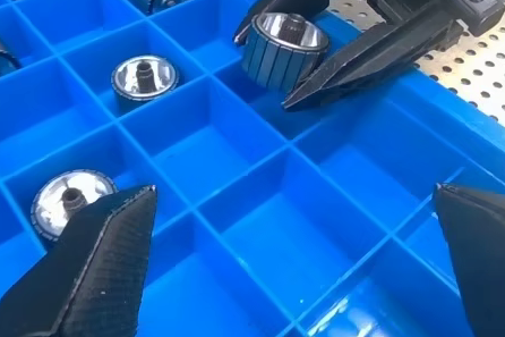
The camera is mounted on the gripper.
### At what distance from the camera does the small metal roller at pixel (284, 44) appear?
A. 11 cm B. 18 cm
B

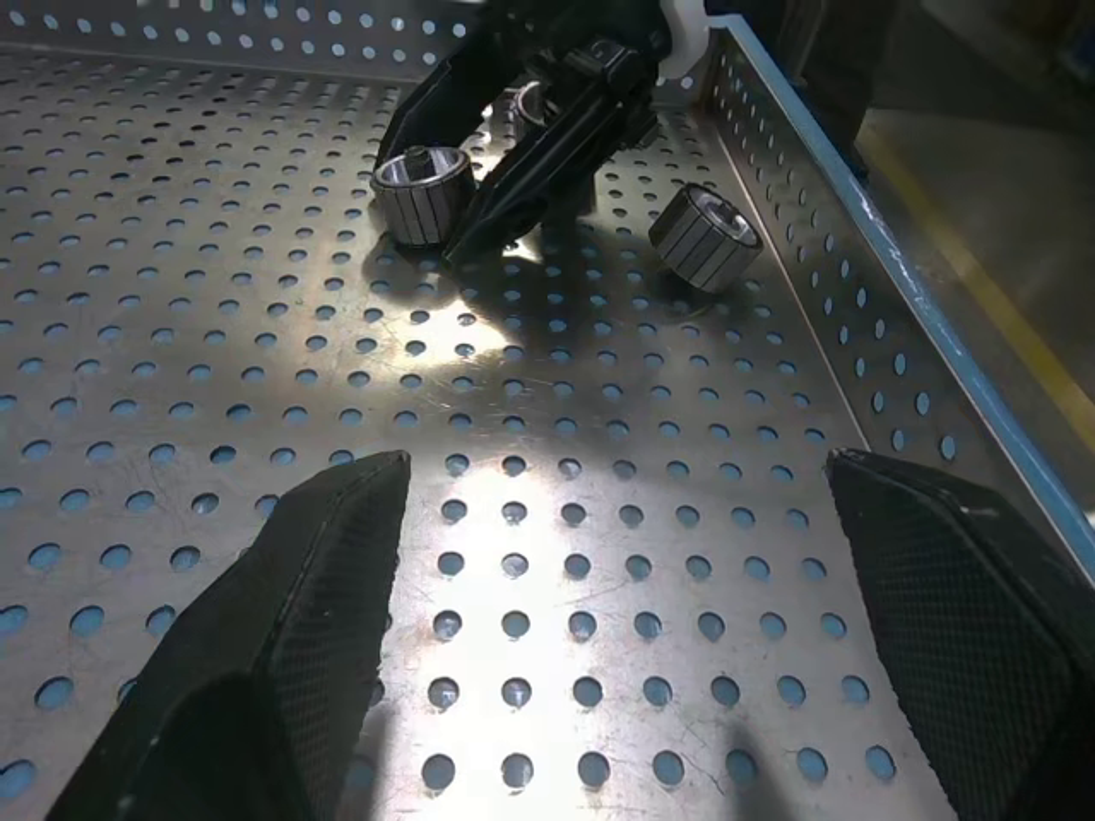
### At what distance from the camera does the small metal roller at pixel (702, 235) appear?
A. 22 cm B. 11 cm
A

